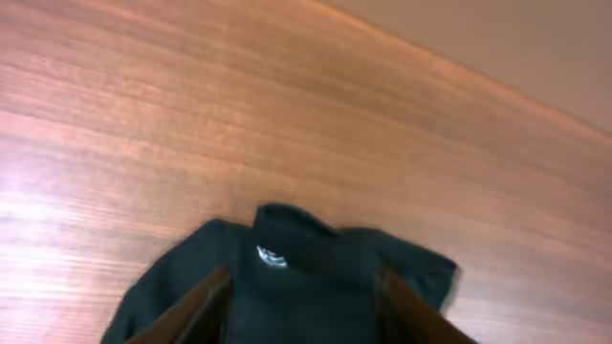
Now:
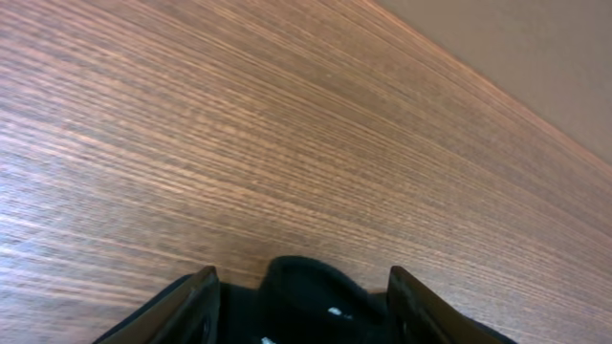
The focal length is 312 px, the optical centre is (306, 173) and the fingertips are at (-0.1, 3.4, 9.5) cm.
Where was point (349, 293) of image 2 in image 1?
[315, 224]
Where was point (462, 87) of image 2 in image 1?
[417, 69]
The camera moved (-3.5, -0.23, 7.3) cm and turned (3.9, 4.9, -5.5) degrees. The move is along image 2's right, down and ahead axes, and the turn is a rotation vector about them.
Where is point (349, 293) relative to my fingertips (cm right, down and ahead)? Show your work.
Match in image 1: (315, 224)
Lens distortion: small
Corrected for the turn = (315, 224) rotated by (-3.9, -4.9, 5.5) degrees = (282, 246)
Disparity in x = 282 - 349 = -67 px
Pixels from centre = 282 - 306 = -24 px
Depth = (focal length × move right - pixels from centre × move ahead) / disparity = (312 × (-3.5) - (-24) × 7.3) / (-67) = (-1092 - (-175.2)) / (-67) = -916.8 / (-67) = 13.7 cm
Right of the camera = (x - centre x) × depth / focal length = (349 - 306) × 13.7 / 312 = 1.9 cm
Down from the camera = (y - centre y) × depth / focal length = (293 - 173) × 13.7 / 312 = 5.3 cm
From the fingertips = (right, down, depth) - fingertips = (1.9, 5.3, 13.7) - (-0.1, 3.4, 9.5) = (2.0, 1.9, 4.2) cm
Between the fingers? no
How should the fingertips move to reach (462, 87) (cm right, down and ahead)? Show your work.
Match in image 1: (417, 69)
Lens distortion: small
Corrected for the turn = (417, 69) rotated by (-3.9, -4.9, 5.5) degrees = (394, 104)
Disparity in x = 394 - 462 = -68 px
Pixels from centre = 394 - 306 = 88 px
Depth = (focal length × move right - pixels from centre × move ahead) / disparity = (312 × (-3.5) - 88 × 7.3) / (-68) = (-1092 - 642.4) / (-68) = -1734.4 / (-68) = 25.5 cm
Right of the camera = (x - centre x) × depth / focal length = (462 - 306) × 25.5 / 312 = 12.8 cm
Down from the camera = (y - centre y) × depth / focal length = (87 - 173) × 25.5 / 312 = -7.0 cm
From the fingertips = (right, down, depth) - fingertips = (12.8, -7.0, 25.5) - (-0.1, 3.4, 9.5) = (12.9, -10.4, 16.0) cm
Between the fingers? no
